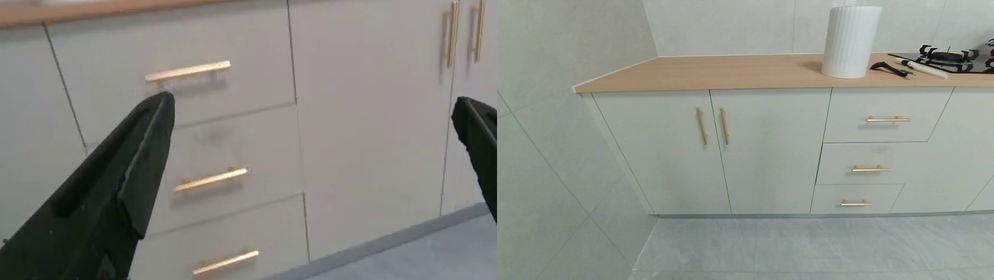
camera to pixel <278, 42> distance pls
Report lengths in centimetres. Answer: 68.1
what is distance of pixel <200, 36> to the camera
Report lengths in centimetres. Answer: 64.6
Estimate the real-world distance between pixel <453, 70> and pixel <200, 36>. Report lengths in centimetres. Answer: 58.2
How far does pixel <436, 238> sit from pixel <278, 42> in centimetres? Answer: 79.3
